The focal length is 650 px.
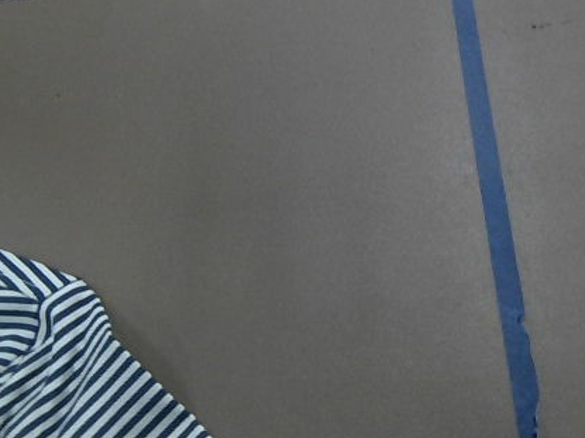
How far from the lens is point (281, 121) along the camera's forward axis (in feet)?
1.068

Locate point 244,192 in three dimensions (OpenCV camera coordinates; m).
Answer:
(-0.023, -0.012, 0.311)

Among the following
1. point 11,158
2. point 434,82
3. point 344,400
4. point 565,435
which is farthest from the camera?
point 11,158

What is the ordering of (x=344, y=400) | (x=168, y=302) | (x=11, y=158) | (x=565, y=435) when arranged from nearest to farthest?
1. (x=565, y=435)
2. (x=344, y=400)
3. (x=168, y=302)
4. (x=11, y=158)

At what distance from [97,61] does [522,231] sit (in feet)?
0.799

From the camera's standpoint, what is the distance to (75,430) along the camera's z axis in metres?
0.269

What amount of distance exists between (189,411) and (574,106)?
218mm

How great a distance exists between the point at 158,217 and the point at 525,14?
0.206 m

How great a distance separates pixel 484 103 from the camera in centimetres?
30.7

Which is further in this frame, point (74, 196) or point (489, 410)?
point (74, 196)

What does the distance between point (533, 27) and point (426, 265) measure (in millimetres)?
138

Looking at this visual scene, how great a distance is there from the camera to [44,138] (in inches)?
13.83

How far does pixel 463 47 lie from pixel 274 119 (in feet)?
0.328

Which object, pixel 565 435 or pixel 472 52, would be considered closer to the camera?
pixel 565 435

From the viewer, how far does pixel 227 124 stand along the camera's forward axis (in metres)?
0.332

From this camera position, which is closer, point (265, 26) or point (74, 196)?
point (74, 196)

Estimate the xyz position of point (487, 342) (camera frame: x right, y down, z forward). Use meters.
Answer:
(0.077, 0.049, 0.254)

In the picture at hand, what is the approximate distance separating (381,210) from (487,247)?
0.049 meters

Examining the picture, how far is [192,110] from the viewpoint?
1.115 ft

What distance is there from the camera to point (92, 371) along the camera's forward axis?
0.278 metres

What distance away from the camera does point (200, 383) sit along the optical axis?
271mm

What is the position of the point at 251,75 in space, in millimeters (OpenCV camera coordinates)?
(-21, -74, 343)

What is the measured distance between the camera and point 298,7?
0.359 m
